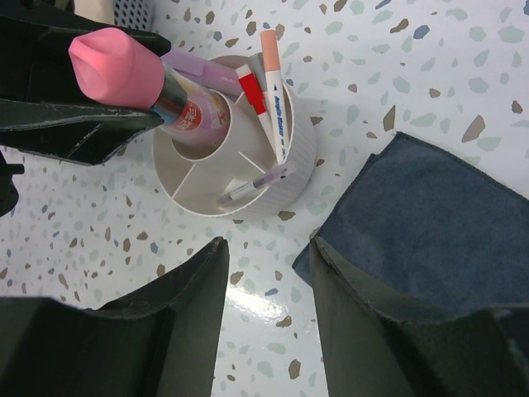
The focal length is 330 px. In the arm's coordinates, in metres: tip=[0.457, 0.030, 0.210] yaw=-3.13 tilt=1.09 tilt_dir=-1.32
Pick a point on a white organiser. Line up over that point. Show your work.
White organiser: pixel (285, 183)
Where the gripper would land: (349, 251)
Gap right in the image ≈ -0.039 m
Gap up in the image ≈ 0.057 m
Image right, in the arm's axes = (cos(yaw), sin(yaw)) = (cos(-3.13), sin(-3.13)) = (-1.000, -0.012)
Image up, in the arm's axes = (-sin(yaw), cos(yaw)) = (0.012, -1.000)
Move = gap right × image right + gap up × image up = -0.039 × (-1.000, -0.012) + 0.057 × (0.012, -1.000) = (0.040, -0.057) m
New position = tip + move = (0.457, 0.030) + (0.040, -0.057) = (0.497, -0.027) m
Length of the move = √(0.040² + (-0.057)²) = 0.070 m
Lined up already (within 0.02 m)? 0.070 ≥ 0.02, so no
